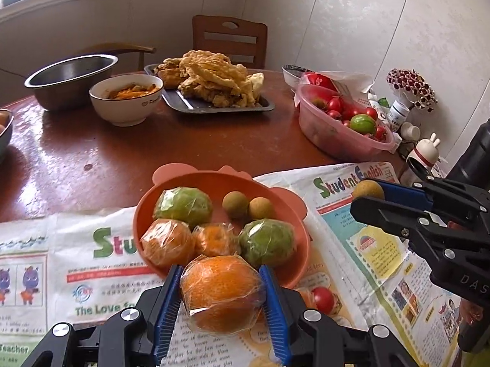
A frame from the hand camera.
[request] Roughly how far is the white bowl at (119, 112) from the orange plate at (216, 183) in the actual scene?
[A] 17.6 cm
[B] 27.0 cm
[C] 11.5 cm
[D] 7.5 cm
[reply] A
[request] What's the grasp width for the plastic-wrapped orange at (223, 292)?
[A] 2.0 cm
[B] 3.6 cm
[C] 0.7 cm
[D] 1.2 cm
[reply] B
[request] The plastic-wrapped orange at (223, 292) and the steel bowl at (61, 86): distance?
[A] 39.0 cm
[B] 25.0 cm
[C] 16.0 cm
[D] 60.9 cm
[reply] A
